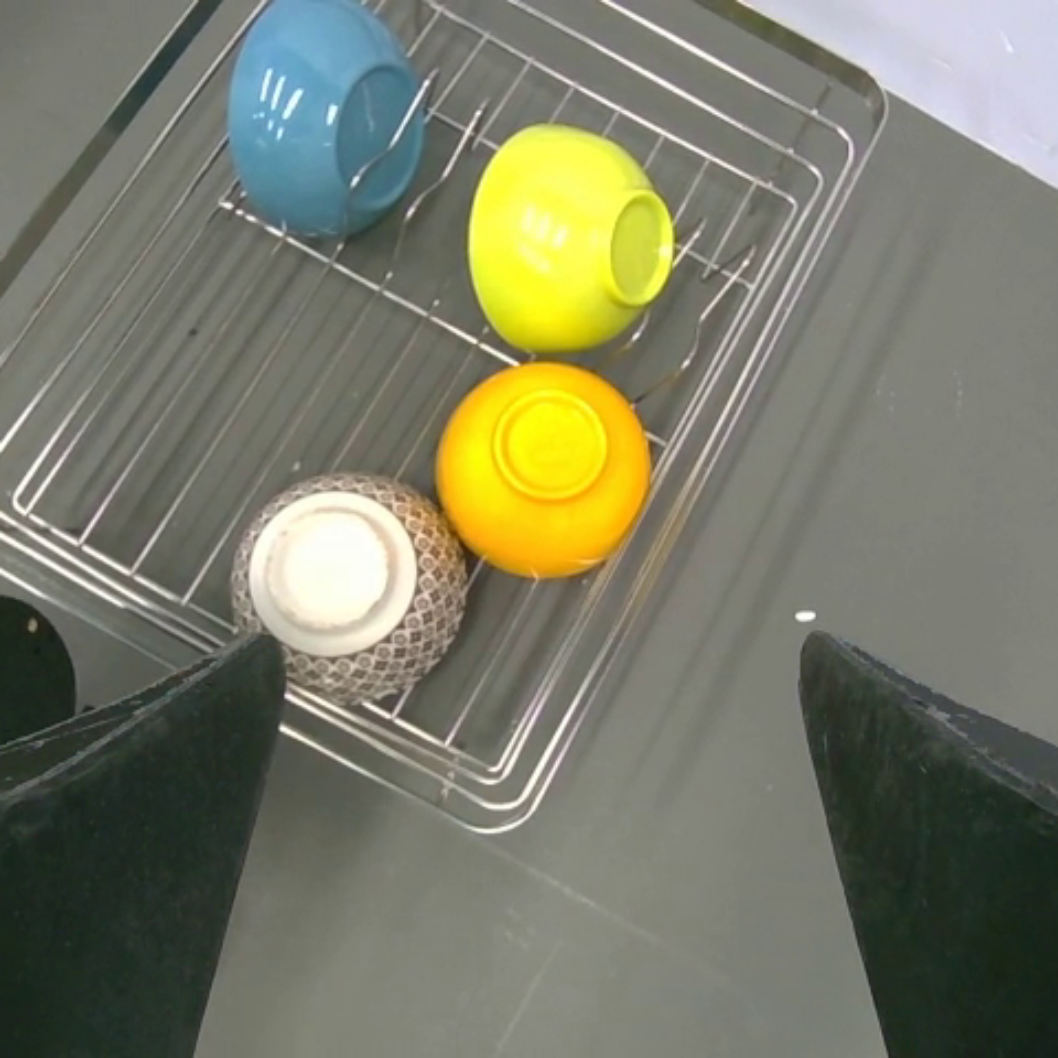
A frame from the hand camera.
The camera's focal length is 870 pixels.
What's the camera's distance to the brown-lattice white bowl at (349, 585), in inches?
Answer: Depth: 14.8 in.
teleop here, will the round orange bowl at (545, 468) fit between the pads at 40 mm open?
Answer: No
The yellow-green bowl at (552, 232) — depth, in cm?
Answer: That's 39.2 cm.
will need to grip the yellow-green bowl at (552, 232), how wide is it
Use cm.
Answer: About 10.1 cm, judging by the image.
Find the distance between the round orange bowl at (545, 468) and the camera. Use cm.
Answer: It's about 40.3 cm away.
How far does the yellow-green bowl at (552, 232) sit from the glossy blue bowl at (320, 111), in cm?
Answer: About 12.3 cm.
